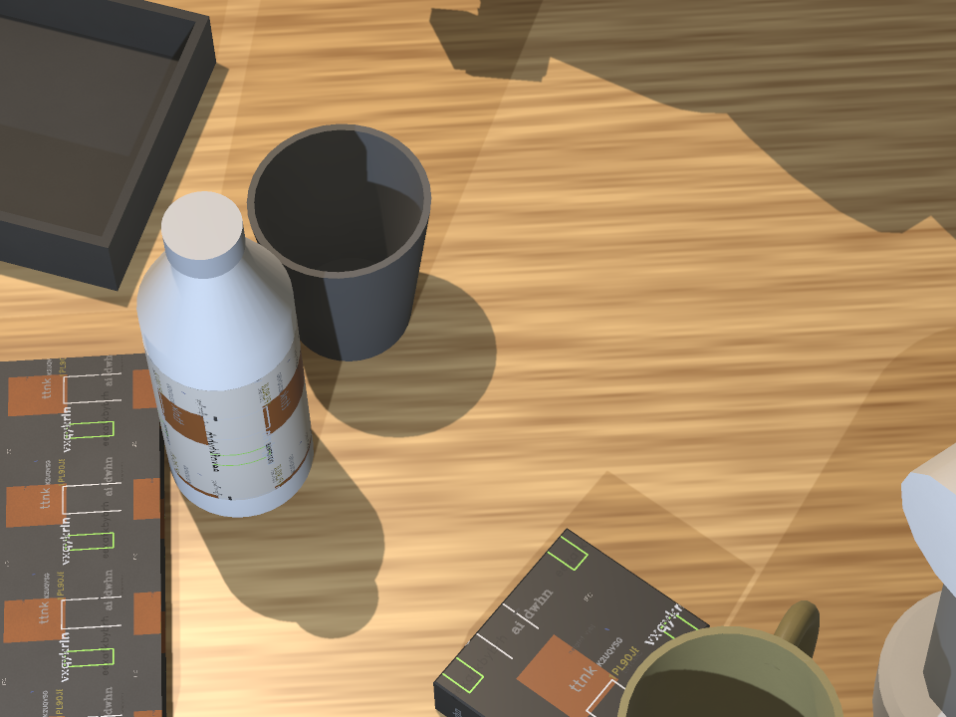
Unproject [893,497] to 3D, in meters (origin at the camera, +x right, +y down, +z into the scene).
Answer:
(0.169, 0.057, 1.313)

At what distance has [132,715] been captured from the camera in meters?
1.250

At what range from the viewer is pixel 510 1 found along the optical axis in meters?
1.444

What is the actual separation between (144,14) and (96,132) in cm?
5.6

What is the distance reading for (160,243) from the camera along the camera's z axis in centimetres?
138.2

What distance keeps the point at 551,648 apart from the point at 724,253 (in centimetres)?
21.3

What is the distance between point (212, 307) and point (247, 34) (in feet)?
0.896

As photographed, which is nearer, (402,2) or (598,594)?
(598,594)

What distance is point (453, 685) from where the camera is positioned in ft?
4.086

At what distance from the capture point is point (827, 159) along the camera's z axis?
1.397 meters

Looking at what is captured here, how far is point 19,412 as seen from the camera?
132.0 centimetres

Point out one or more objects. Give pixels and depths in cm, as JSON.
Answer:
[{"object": "cup", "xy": [345, 226], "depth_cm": 135.6}]

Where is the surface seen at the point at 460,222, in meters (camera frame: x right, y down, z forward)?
(-0.007, -0.058, 1.385)

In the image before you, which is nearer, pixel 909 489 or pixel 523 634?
pixel 909 489

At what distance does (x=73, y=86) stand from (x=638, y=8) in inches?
10.00

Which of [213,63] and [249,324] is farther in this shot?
[213,63]

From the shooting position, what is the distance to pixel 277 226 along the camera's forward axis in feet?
4.353

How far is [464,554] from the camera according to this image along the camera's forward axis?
1.304 m
